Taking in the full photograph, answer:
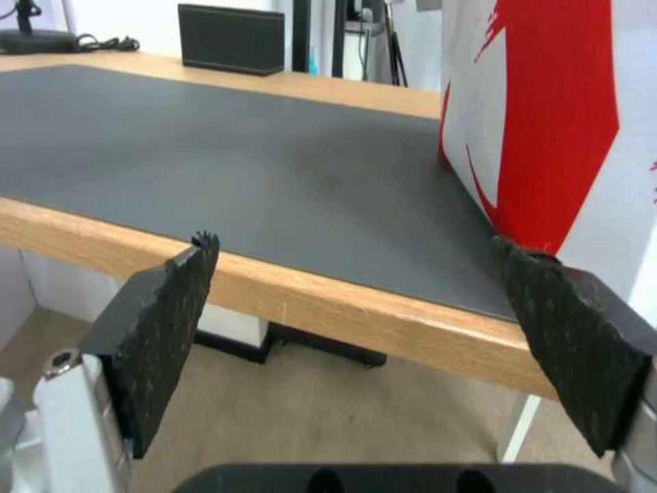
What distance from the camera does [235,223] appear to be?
0.262 metres

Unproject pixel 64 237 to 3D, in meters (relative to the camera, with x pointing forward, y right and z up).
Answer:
(0.258, -0.207, 0.005)

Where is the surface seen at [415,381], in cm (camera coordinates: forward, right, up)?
(117.1, 30.3, -35.8)

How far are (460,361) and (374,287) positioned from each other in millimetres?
64

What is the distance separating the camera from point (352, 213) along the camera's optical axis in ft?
0.931

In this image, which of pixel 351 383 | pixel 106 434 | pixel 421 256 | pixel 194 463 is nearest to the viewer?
pixel 106 434

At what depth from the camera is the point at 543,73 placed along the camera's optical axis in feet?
0.537

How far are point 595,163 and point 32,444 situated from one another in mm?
199

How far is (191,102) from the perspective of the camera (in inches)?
20.23

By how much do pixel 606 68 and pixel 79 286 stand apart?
1.535m

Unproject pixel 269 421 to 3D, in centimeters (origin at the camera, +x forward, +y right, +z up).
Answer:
(102.4, -18.4, -40.6)

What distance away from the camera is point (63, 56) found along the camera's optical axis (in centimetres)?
74.1

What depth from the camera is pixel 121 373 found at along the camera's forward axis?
7.3cm

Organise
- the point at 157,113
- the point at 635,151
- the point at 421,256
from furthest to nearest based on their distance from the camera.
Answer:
the point at 157,113 → the point at 421,256 → the point at 635,151

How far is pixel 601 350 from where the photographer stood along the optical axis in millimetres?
80

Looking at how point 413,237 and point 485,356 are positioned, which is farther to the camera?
point 413,237

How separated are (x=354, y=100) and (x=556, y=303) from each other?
55.5cm

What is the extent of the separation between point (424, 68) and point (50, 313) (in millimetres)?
2770

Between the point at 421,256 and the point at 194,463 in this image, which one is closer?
the point at 421,256

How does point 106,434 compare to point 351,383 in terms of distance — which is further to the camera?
point 351,383

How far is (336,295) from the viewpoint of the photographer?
21.3cm

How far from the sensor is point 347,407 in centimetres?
107.8

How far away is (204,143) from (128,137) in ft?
0.294
